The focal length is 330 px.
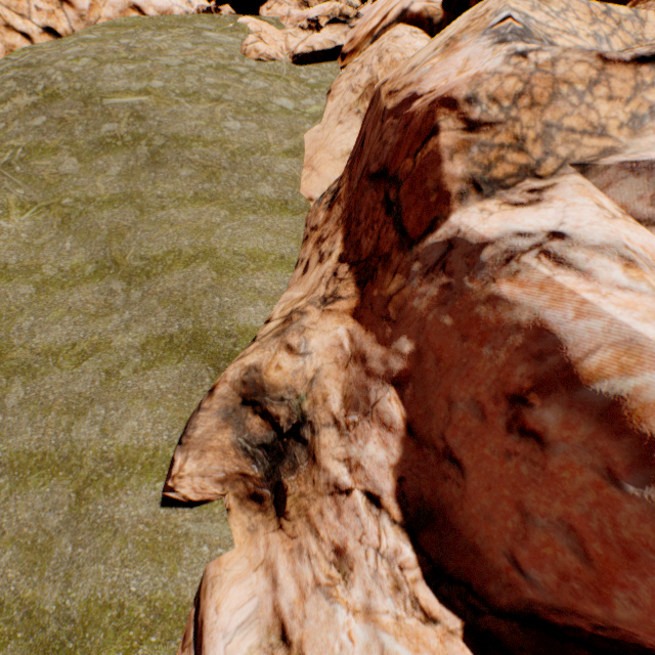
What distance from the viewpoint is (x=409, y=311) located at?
5.30 metres

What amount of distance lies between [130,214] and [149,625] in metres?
12.1

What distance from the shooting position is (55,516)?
7.77 m

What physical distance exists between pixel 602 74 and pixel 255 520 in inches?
373

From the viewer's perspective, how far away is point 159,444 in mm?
8234

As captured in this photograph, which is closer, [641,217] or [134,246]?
[641,217]

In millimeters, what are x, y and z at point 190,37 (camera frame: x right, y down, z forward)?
(-7790, -16542, 18672)

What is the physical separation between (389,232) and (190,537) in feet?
25.2

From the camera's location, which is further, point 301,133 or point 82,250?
point 301,133

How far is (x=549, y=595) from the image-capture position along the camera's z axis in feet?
10.6

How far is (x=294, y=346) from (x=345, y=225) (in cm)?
324

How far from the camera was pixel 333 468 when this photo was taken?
5.91 meters

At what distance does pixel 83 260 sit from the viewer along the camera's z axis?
1145cm

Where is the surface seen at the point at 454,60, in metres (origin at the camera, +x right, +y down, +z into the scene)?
(2.19, -4.59, 5.64)

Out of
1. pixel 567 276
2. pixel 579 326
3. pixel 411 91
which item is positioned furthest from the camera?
pixel 411 91

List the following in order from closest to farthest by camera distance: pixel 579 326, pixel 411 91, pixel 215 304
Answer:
pixel 579 326
pixel 411 91
pixel 215 304

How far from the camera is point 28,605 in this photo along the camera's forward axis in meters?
7.05

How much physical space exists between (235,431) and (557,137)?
7.62 metres

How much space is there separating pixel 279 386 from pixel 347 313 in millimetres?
2225

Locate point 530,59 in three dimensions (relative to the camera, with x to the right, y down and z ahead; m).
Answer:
(2.81, -3.71, 4.54)

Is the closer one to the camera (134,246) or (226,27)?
(134,246)

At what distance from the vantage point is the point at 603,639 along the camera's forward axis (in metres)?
3.07

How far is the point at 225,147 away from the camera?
44.2 feet
